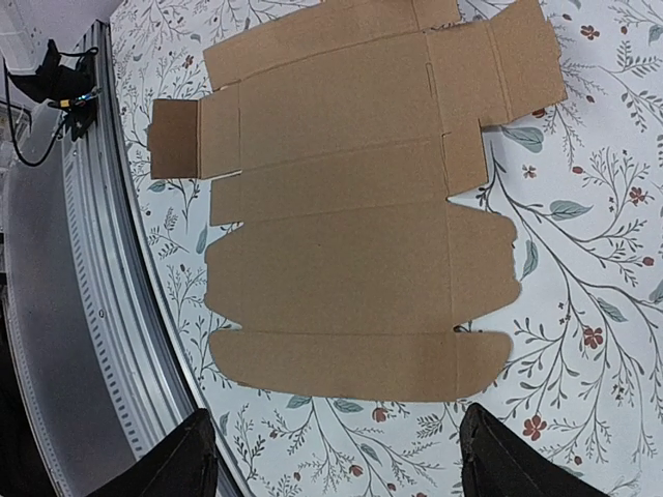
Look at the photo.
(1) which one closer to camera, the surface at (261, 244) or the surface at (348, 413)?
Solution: The closer one is the surface at (348, 413).
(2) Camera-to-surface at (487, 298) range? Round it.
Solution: 22cm from the camera.
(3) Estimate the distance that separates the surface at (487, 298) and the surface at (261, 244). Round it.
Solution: I'd say 18cm.
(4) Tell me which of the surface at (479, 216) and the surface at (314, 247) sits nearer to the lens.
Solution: That's the surface at (479, 216).
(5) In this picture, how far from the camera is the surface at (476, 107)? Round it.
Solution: Maybe 23cm.
